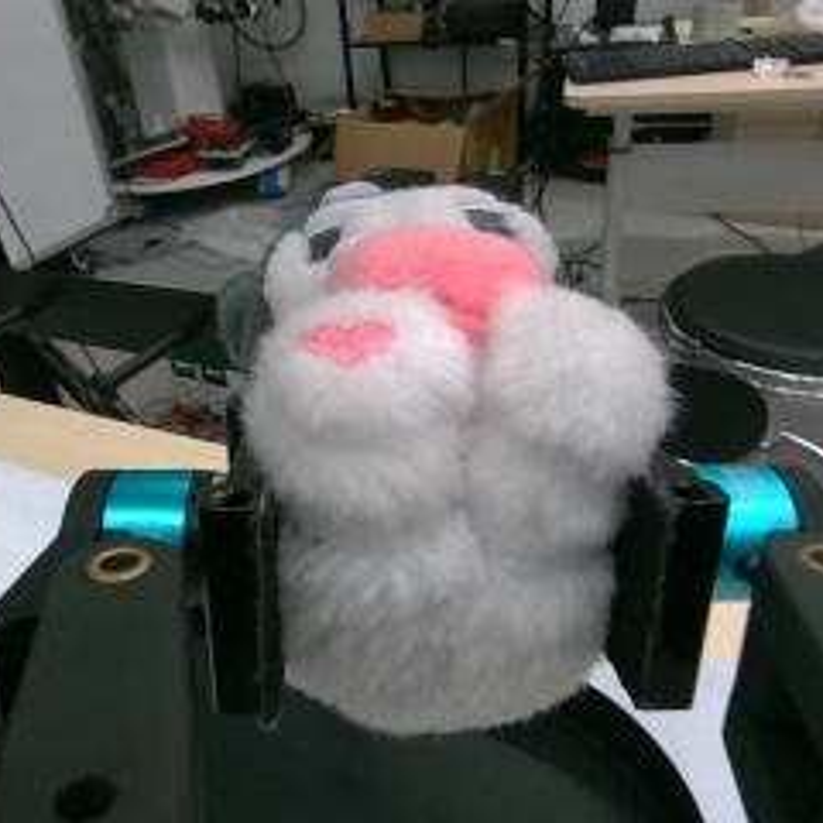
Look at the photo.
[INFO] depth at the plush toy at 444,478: 7.6 centimetres
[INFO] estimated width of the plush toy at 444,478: 4.5 centimetres
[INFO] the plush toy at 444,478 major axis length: 6.9 centimetres
